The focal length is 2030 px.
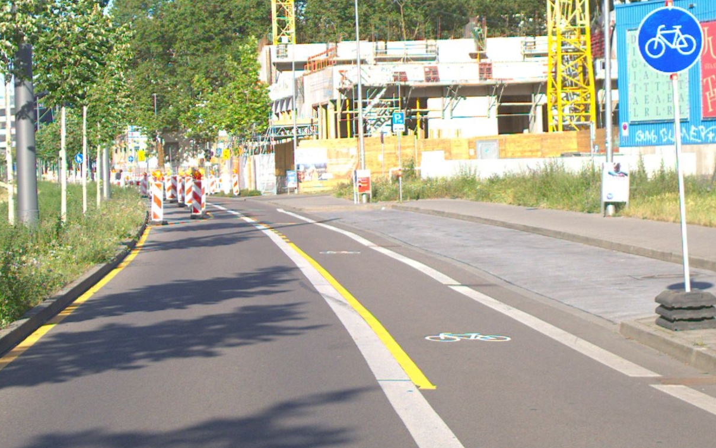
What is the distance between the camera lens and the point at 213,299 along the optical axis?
918 inches

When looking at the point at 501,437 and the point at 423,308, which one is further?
the point at 423,308

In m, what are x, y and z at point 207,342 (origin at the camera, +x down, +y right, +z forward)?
(1.02, -1.31, 17.65)

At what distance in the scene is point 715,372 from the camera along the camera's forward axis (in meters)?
15.4

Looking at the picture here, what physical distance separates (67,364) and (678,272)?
43.7 feet

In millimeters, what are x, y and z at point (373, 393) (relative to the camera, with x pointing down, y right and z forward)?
(1143, 103, 13812)

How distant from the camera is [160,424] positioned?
39.4 feet

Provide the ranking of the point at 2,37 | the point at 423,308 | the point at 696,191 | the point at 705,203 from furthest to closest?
the point at 696,191 → the point at 705,203 → the point at 2,37 → the point at 423,308

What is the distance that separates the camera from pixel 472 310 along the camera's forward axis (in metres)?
21.7

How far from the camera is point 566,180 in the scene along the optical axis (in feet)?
191

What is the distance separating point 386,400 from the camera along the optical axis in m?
13.4

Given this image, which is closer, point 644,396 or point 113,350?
point 644,396

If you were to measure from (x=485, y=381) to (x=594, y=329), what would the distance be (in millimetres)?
4938

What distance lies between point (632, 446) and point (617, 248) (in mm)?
23112

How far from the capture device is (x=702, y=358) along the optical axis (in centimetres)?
1646

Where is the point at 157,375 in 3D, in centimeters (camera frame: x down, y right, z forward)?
(110, -146, 1480)

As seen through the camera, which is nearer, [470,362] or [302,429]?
[302,429]

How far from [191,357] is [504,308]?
632cm

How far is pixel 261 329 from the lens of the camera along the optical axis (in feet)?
62.6

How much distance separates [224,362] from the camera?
1590 centimetres

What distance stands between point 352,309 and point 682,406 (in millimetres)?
8744

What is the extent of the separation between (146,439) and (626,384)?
4449 millimetres

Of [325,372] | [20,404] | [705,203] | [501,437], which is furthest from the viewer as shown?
[705,203]
